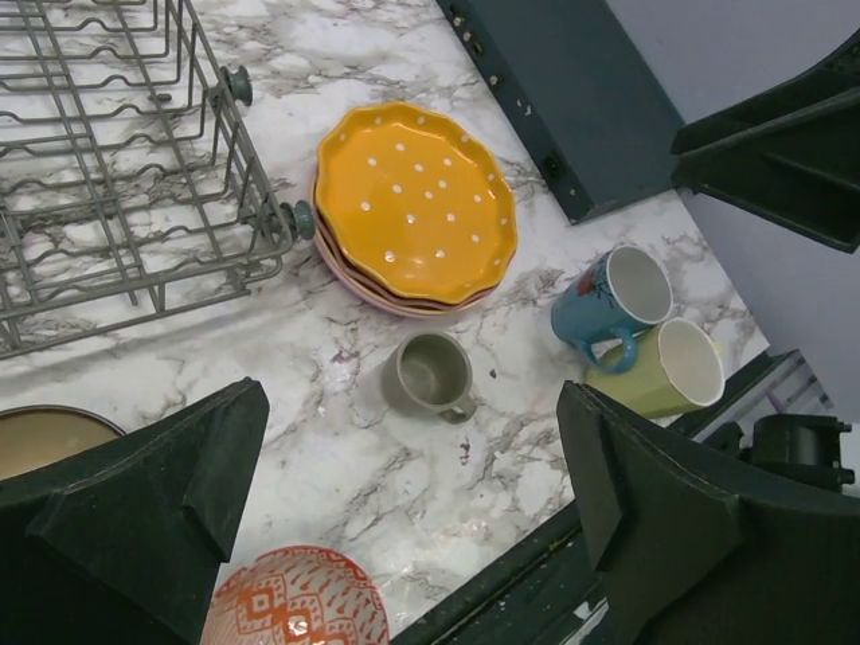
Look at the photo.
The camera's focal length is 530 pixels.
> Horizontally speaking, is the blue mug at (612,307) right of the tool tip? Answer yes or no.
Yes
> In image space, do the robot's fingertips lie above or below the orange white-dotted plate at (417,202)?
The robot's fingertips appear below the orange white-dotted plate at (417,202) in the photo.
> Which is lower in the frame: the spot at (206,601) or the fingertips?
In the frame, the spot at (206,601) appears lower than the fingertips.
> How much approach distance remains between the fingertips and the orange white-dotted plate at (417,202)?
314 millimeters in the pointing direction.
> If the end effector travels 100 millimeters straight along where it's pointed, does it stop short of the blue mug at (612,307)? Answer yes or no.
Yes
